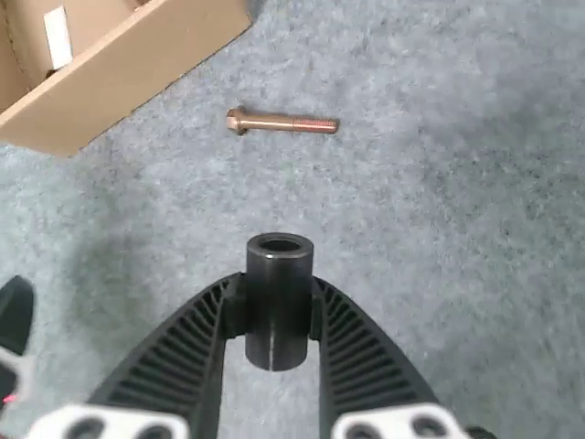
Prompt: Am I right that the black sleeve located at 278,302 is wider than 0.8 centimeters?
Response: Yes.

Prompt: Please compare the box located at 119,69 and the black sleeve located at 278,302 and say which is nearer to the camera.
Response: Going with the black sleeve.

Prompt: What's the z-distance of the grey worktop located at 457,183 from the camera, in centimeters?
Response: About 25.8 centimeters.

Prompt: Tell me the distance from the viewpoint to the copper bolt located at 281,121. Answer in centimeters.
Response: Close to 28.2 centimeters.

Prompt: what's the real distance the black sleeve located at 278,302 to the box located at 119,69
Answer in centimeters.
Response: 23.3 centimeters or so.

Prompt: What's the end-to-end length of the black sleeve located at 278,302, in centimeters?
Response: 4.0 centimeters end to end.

